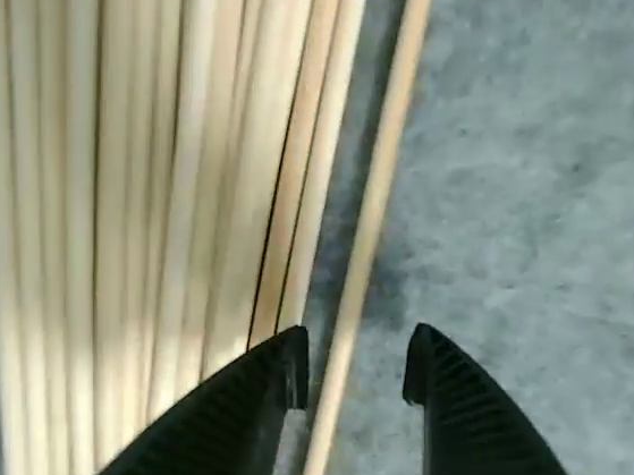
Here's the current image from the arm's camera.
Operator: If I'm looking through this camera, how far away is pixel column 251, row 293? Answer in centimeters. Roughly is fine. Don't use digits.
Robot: thirteen centimetres
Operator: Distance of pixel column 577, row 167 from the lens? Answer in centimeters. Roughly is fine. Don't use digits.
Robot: twelve centimetres
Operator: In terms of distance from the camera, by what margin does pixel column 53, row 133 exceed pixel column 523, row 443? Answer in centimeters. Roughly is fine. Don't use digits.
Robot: four centimetres
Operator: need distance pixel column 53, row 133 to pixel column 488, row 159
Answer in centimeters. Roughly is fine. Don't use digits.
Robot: ten centimetres
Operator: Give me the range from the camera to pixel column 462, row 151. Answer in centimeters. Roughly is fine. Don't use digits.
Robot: twelve centimetres
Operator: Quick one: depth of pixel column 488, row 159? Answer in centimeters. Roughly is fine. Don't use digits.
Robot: twelve centimetres
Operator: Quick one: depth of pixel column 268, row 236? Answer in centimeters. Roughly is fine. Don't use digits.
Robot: thirteen centimetres
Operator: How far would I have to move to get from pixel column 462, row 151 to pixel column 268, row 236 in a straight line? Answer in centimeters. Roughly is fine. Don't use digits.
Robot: five centimetres
